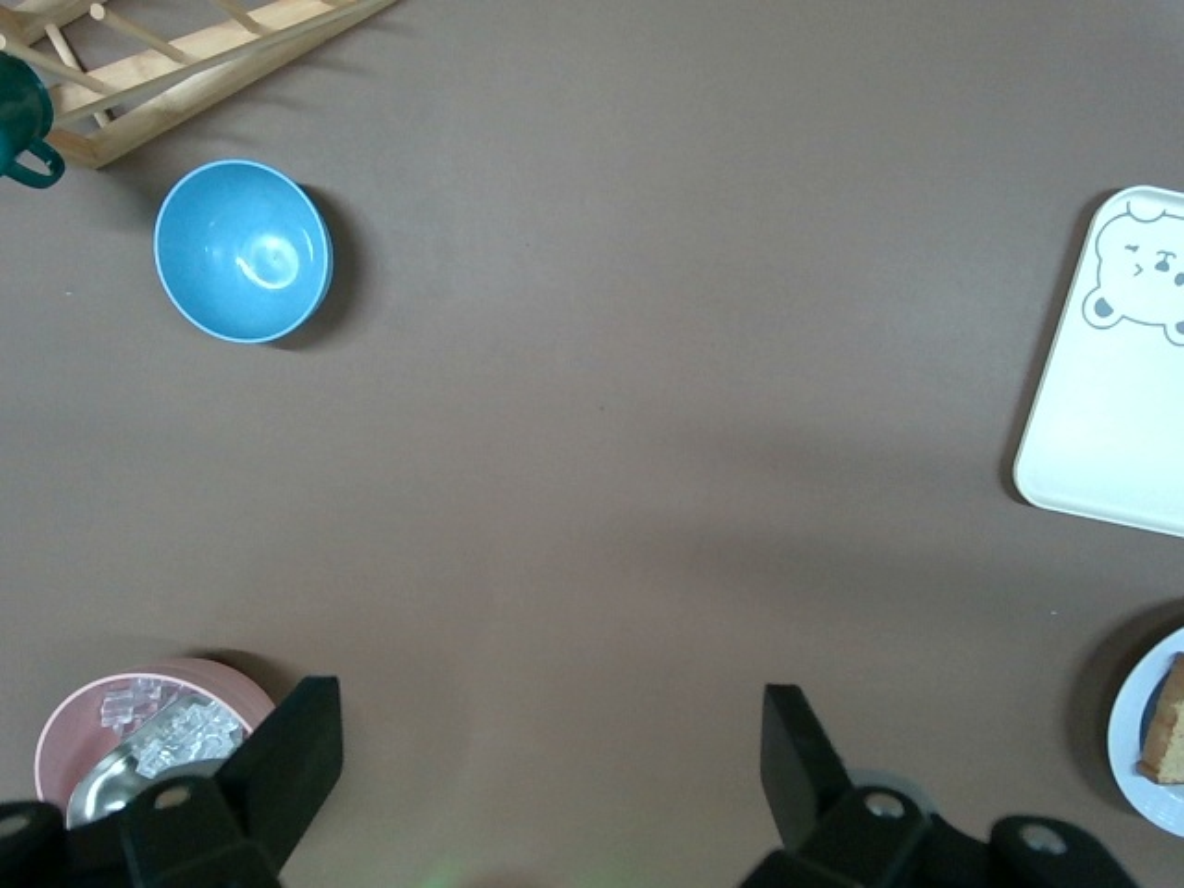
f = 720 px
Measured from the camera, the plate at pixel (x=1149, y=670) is 60.6 centimetres away.
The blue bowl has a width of 13.1 centimetres.
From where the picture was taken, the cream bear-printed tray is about 60.2 centimetres away.
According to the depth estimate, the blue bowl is 57.4 centimetres from the camera.
